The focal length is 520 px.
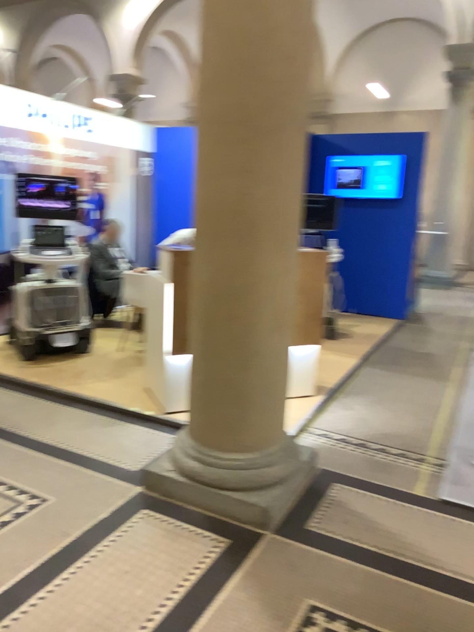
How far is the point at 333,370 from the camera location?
423 centimetres

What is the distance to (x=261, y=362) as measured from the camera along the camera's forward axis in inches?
98.4

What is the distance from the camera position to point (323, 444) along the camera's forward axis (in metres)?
3.32

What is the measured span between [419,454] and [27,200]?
12.0 feet

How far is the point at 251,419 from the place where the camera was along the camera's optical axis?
254 centimetres

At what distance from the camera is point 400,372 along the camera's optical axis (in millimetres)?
4789

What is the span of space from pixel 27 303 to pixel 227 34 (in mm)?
3244

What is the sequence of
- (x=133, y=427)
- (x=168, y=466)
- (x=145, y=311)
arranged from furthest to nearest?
(x=145, y=311) > (x=133, y=427) > (x=168, y=466)

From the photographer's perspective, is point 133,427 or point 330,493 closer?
point 330,493

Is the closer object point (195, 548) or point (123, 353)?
point (195, 548)

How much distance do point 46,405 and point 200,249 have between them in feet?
6.37

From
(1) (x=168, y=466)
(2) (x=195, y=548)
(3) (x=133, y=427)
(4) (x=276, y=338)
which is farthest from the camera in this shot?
(3) (x=133, y=427)

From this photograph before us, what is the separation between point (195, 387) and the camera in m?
2.60

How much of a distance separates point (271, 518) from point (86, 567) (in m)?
0.84

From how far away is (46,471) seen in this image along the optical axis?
2.82m

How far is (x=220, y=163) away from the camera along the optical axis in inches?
92.4

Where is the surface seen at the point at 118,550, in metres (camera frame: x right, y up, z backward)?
(-0.50, -1.02, -2.22)

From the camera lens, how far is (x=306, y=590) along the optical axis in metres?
2.04

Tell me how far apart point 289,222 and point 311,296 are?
140 centimetres

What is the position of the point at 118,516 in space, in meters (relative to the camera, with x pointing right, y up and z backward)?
(-0.55, -0.97, -2.45)

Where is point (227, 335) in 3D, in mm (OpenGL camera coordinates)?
(-42, -126, -2471)

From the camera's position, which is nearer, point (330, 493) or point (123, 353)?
point (330, 493)

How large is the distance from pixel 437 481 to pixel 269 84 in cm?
227
